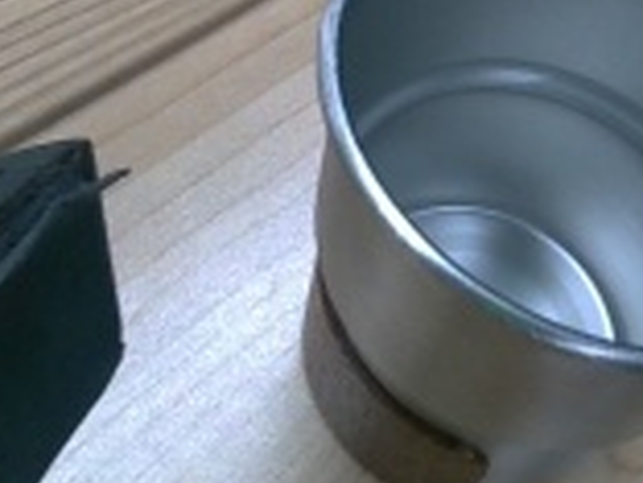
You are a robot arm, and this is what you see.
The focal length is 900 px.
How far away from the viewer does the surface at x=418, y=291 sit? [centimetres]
10.2 cm.
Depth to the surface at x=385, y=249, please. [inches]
4.0 in.
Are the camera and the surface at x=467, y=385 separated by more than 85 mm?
Yes.
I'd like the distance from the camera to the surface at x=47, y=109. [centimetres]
20.3 cm.
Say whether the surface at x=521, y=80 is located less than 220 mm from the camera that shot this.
Yes.
